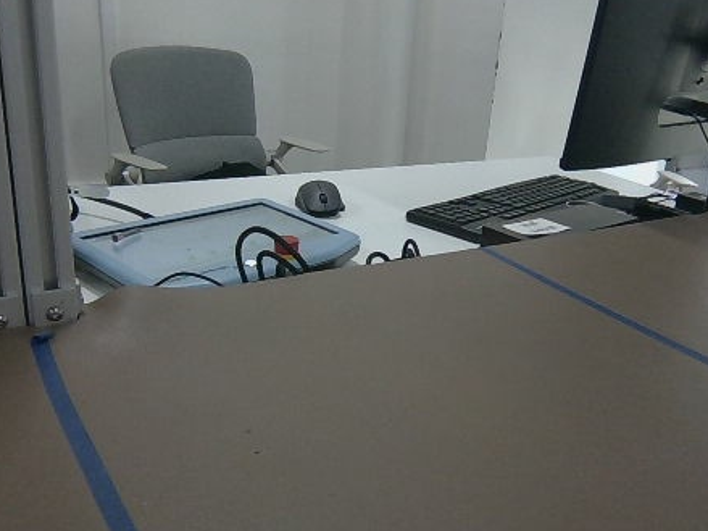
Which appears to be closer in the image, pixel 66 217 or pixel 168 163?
pixel 66 217

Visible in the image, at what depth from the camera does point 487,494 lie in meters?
0.360

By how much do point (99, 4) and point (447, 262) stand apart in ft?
6.050

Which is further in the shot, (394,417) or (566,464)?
(394,417)

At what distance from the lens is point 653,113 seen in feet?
3.152

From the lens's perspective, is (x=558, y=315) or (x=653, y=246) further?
(x=653, y=246)

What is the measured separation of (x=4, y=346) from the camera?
473 mm

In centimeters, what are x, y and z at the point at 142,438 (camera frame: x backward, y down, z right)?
(-39.3, 8.9, -10.9)

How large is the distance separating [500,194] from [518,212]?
3.85 inches

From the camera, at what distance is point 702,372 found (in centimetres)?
49.3

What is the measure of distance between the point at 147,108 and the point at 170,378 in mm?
1614

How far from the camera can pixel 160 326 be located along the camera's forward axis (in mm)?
515

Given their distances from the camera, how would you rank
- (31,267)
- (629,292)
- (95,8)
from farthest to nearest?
(95,8) > (629,292) > (31,267)

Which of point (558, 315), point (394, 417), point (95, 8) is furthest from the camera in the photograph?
point (95, 8)

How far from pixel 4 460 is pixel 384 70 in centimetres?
218.0

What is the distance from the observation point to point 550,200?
3.921 ft

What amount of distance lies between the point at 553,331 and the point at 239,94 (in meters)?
1.717

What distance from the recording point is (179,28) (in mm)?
2294

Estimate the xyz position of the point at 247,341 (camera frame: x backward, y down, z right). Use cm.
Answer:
(-50.2, 5.1, -7.0)

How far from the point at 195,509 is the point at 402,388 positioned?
0.511ft

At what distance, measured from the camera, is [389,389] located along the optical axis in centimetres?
45.2

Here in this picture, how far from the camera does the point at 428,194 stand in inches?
48.68

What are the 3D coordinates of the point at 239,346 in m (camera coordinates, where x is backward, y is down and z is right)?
(-0.494, 0.053, -0.074)
